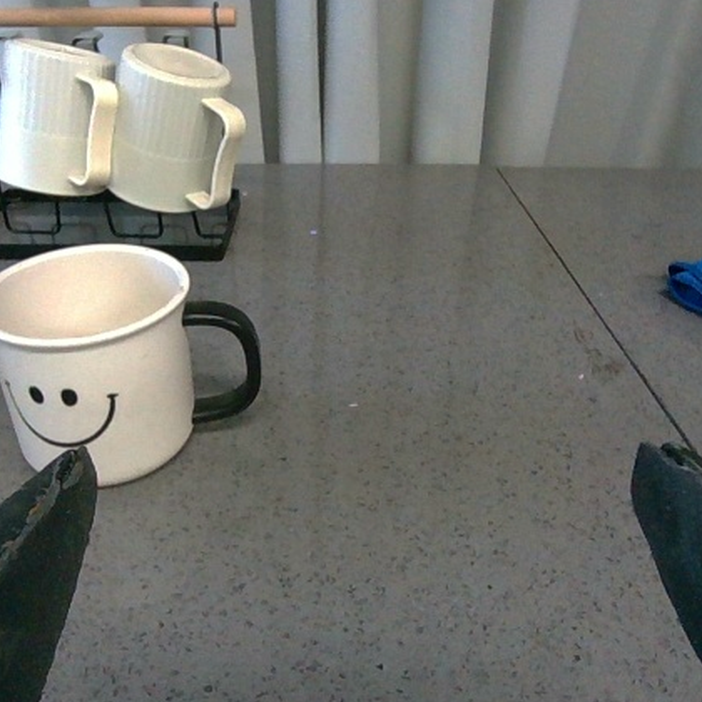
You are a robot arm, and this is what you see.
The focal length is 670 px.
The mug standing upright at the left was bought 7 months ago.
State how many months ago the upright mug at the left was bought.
It was bought 7 months ago.
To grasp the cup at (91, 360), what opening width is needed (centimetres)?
10.6 centimeters
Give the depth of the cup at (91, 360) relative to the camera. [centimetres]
26.3 centimeters
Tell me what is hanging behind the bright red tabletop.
A pale curtain, but the tabletop is grey.
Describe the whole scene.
A white mug with a smiling face and a black handle stands on a speckled grey surface, with two pale ribbed mugs upside down on a black rack behind it. A pale curtain hangs in the background, and part of something blue shows at the right edge. Dark gripper fingertips reach in at the lower left and right.
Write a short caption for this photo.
A cheerful mug waits on a speckled tabletop between two dark gripper fingers.
